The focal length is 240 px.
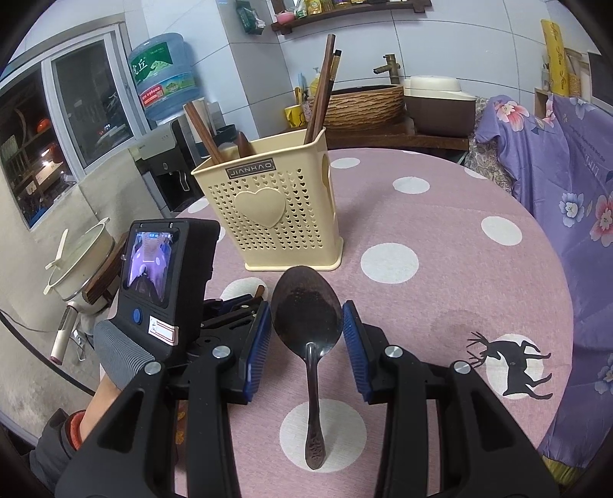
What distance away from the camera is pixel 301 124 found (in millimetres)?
1029

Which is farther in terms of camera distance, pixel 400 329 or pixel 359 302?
pixel 359 302

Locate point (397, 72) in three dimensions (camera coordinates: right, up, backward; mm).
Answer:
(388, 753, -752)

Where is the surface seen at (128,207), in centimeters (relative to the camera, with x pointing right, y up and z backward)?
(-81.7, 18.7, -84.3)

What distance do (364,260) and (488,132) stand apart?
594 mm

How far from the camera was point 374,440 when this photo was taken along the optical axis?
131mm

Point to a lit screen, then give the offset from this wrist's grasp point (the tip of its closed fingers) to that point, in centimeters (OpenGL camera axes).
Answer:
[151, 264], offset (-9.9, 2.6, 0.4)

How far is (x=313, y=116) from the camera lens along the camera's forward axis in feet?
0.73

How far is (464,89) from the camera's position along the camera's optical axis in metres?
0.71

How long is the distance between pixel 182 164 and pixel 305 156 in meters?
0.81

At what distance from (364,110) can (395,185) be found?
425mm

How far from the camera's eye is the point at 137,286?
125 mm

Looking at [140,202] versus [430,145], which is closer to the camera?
[430,145]

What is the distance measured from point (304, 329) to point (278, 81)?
3.921ft

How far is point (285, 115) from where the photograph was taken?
1033mm

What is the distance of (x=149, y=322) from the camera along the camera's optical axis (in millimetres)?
111

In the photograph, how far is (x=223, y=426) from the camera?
48mm

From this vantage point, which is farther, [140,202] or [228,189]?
[140,202]
